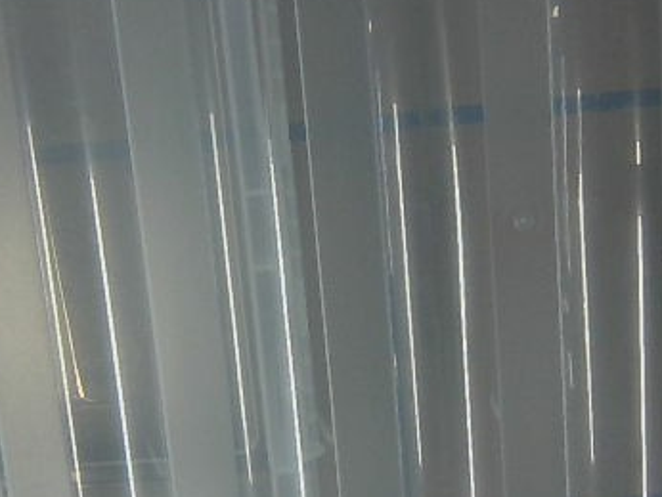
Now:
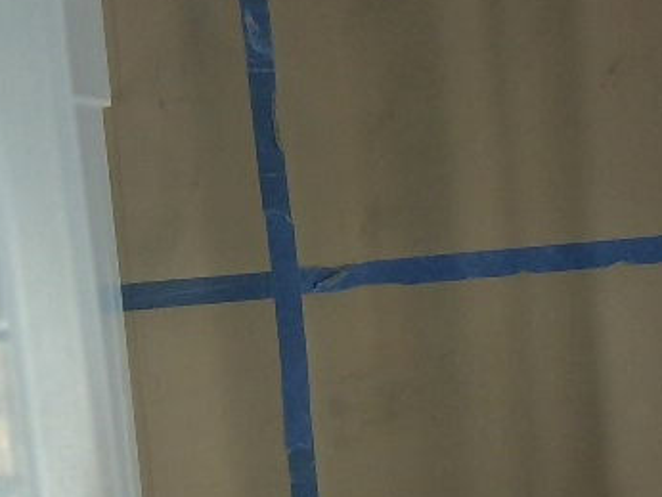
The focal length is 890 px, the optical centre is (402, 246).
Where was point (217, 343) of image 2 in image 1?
[314, 166]
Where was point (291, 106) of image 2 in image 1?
[364, 3]
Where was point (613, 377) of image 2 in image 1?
[578, 187]
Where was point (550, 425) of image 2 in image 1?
[536, 220]
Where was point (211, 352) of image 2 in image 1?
[310, 172]
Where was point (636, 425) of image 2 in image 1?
[593, 220]
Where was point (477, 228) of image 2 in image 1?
[488, 86]
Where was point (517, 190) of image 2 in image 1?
[515, 60]
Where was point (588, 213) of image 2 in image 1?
[562, 76]
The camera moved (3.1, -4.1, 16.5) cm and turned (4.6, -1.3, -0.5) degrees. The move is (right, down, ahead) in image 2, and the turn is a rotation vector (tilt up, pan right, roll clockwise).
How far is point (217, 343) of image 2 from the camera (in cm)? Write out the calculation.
Same point in image 1: (314, 166)
Lens distortion: small
With the camera's turn undone = (314, 166) rotated by (-4.6, 1.3, 0.5) degrees = (335, 237)
Disparity in x = 335 − 217 = 118 px
Pixels from centre = 335 − 402 = -67 px
Depth = (focal length × move right − pixels from centre × move ahead) / disparity = (890 × 3.1 − (-67) × 16.5) / 118 = (2759 − (-1105.5)) / 118 = 3864.5 / 118 = 32.8 cm
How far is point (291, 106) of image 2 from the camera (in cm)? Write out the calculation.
Same point in image 1: (364, 3)
Lens distortion: small
With the camera's turn undone = (364, 3) rotated by (-4.6, 1.3, 0.5) degrees = (387, 78)
Disparity in x = 387 − 291 = 96 px
Pixels from centre = 387 − 402 = -15 px
Depth = (focal length × move right − pixels from centre × move ahead) / disparity = (890 × 3.1 − (-15) × 16.5) / 96 = (2759 − (-247.5)) / 96 = 3006.5 / 96 = 31.3 cm
